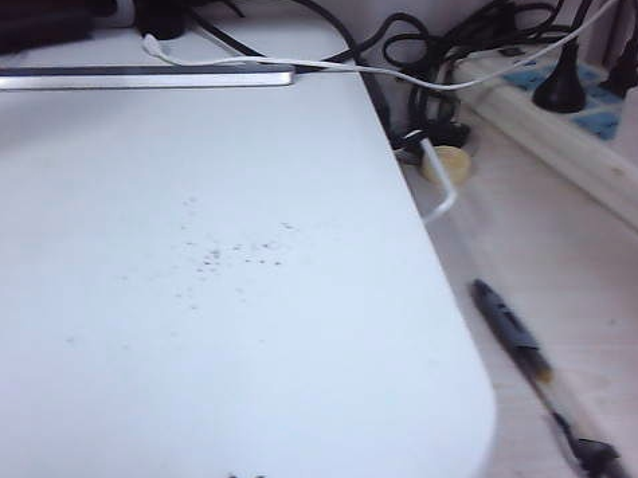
Input: Nearer to camera: the pen @ <547, 394>, or the power strip @ <582, 132>?
Output: The pen
Input: Give me the range from the camera to the point at <443, 325>. I need it in centimeters.
Output: 22.7 centimetres
Input: How far does the camera sit from the point at <439, 236>? I need it in centimeters.
Output: 37.4 centimetres
Input: distance from camera to the point at <355, 297>? I need it in centimeters.
Output: 24.1 centimetres
Input: Identify the one closer to the camera: the point at <134, 341> or the point at <233, 163>.
Output: The point at <134, 341>
Input: How far does the camera sit from the point at <266, 105>? I need it in centimeters.
Output: 38.8 centimetres
Input: The power strip @ <582, 132> to the pen @ <547, 394>, how far? I need it in centimeters.
Output: 21.3 centimetres
Input: Compute the depth of the point at <302, 325> in camera coordinates. I need it in centimeters.
Output: 22.9 centimetres
